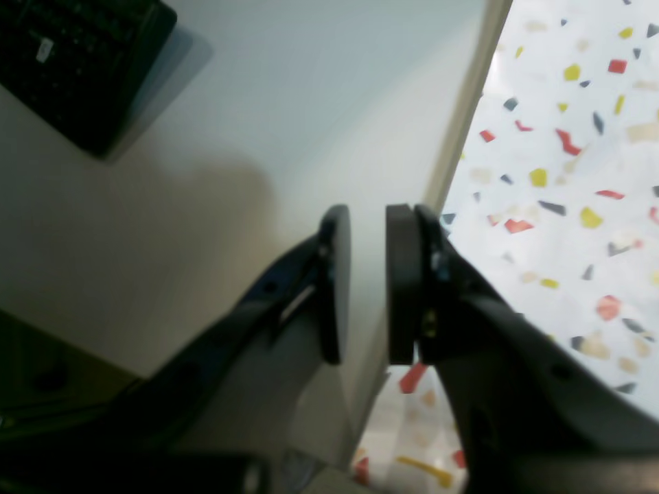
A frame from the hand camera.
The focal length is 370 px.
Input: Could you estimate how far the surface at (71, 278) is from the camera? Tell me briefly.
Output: About 311 mm.
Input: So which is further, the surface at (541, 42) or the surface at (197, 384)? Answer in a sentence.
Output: I think the surface at (541, 42).
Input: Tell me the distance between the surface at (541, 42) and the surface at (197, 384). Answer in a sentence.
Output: The distance is about 274 mm.
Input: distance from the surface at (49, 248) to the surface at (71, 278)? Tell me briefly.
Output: Roughly 36 mm.
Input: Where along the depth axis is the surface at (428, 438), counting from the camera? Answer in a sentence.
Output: Its depth is about 195 mm.
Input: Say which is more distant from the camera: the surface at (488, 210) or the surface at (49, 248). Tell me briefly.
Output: the surface at (49, 248)
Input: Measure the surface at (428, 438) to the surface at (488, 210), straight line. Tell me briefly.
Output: Estimated: 133 mm.
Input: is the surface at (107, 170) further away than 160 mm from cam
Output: Yes.
